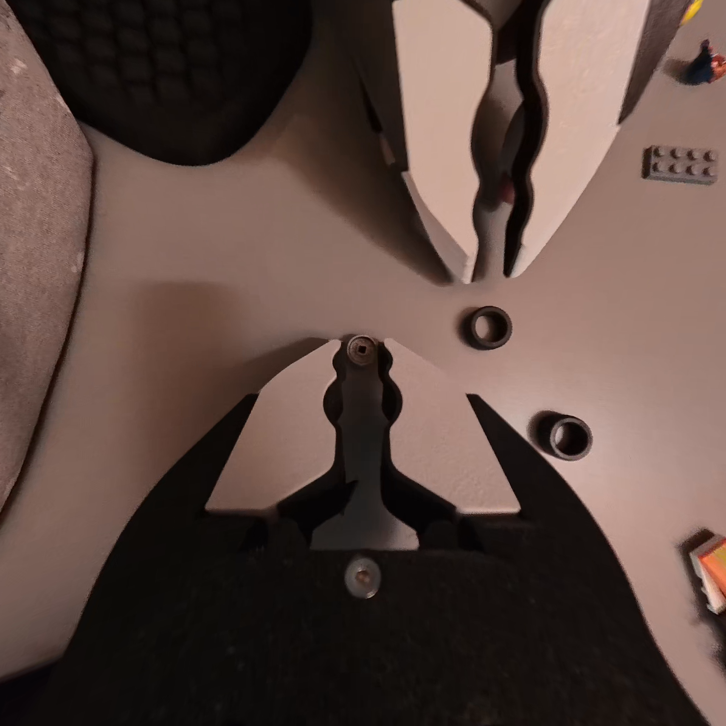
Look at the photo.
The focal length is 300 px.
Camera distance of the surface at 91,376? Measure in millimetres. 157 millimeters
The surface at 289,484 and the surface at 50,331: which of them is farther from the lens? the surface at 50,331
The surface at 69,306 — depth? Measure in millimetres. 155 millimeters
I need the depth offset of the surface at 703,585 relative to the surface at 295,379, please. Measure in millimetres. 38 millimeters
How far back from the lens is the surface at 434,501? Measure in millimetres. 65 millimeters
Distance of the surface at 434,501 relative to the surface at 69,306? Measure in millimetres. 197 millimeters
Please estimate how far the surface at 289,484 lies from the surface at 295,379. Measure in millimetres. 40 millimeters
